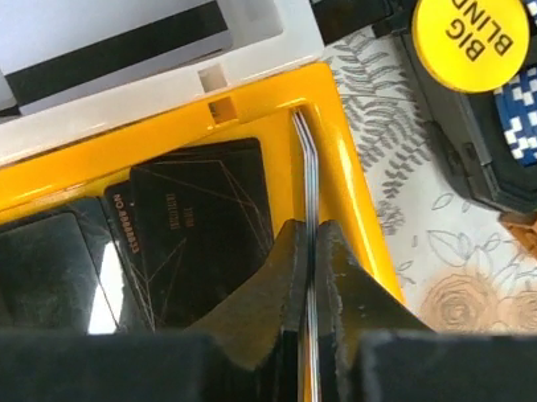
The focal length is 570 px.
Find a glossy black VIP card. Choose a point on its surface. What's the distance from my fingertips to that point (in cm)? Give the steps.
Where the fingertips would meet: pixel (313, 233), depth ≈ 14.9 cm
Glossy black VIP card: pixel (200, 188), depth ≈ 25.7 cm
Ahead = object depth − fingertip depth = 25.7 − 14.9 = 10.8 cm
Right of the fingertips ≈ -5.1 cm
Down from the fingertips ≈ -0.7 cm
Straight-line distance = √(ahead² + right² + down²) = √(10.8² + (-5.1)² + (-0.7)²) = 12.0 cm
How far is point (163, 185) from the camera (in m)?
0.25
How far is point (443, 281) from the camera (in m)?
0.29
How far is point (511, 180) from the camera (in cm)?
24.0
